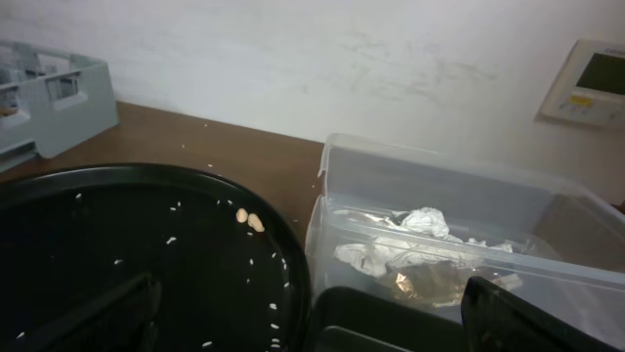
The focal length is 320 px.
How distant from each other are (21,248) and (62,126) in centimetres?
21.8

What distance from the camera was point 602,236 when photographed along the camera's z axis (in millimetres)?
330

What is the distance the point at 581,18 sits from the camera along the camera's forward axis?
18.72 inches

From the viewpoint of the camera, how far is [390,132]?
23.85 inches

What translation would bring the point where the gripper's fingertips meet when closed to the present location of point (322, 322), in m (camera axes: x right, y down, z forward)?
(0.011, 0.089, 0.170)

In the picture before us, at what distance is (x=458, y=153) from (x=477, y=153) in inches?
1.34

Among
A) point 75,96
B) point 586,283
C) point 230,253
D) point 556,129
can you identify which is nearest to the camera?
point 586,283

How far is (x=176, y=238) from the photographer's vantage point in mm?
334

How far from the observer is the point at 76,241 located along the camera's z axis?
0.31 metres

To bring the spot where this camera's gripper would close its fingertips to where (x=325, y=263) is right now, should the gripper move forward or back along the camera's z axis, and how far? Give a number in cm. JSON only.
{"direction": "forward", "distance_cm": 17.4}

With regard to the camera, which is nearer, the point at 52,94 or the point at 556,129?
the point at 52,94

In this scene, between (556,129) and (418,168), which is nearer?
(418,168)

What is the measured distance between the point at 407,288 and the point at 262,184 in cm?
26.0

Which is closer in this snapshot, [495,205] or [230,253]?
[230,253]

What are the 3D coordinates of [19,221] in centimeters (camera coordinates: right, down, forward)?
(-29.3, 4.7, 31.6)

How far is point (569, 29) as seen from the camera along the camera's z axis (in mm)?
485

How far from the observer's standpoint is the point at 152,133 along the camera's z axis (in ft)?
1.78

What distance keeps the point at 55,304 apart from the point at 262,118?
444mm

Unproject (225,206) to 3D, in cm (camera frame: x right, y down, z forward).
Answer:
(-9.9, 3.7, 37.2)

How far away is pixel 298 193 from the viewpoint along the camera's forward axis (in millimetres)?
461

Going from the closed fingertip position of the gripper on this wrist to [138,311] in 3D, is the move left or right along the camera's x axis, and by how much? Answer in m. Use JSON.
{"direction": "left", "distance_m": 0.045}

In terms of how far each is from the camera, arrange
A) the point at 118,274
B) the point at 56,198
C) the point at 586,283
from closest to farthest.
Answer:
the point at 586,283 < the point at 118,274 < the point at 56,198

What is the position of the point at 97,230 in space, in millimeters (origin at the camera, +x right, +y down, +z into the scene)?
(-220, 57, 325)

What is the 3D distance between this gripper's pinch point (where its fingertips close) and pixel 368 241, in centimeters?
15.6

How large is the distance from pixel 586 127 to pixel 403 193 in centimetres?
40.3

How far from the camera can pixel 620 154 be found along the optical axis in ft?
1.87

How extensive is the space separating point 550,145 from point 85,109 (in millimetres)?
791
